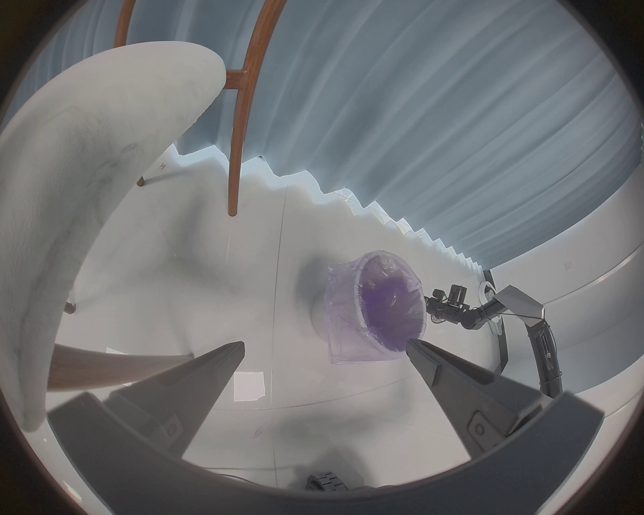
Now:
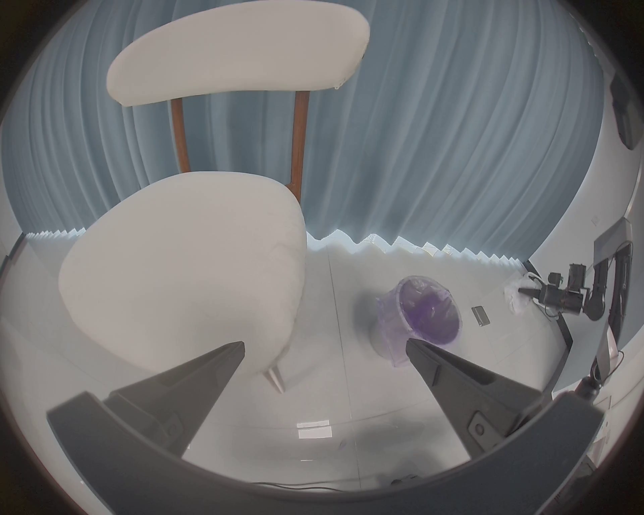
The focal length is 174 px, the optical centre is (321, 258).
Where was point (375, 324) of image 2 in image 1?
[321, 295]
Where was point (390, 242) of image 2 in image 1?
[364, 205]
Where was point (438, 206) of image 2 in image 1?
[430, 181]
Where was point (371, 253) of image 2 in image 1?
[339, 211]
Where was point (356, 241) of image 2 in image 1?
[324, 191]
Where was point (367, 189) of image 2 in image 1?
[356, 130]
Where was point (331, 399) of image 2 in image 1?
[250, 379]
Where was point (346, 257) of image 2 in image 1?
[307, 207]
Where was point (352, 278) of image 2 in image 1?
[308, 233]
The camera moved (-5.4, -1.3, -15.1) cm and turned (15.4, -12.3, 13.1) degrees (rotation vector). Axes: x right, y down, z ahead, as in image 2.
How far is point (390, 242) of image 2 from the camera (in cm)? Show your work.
In image 1: (364, 205)
Lens distortion: small
With the camera's turn undone = (364, 205) rotated by (-15.4, 12.3, -13.1) degrees = (394, 238)
Parallax in x = 394 - 390 = 4 px, too small to triangulate
Depth by eye ≈ 92.5 cm
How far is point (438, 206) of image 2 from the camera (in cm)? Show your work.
In image 1: (430, 181)
Lens distortion: too large to triangulate
Depth by eye ≈ 78.2 cm
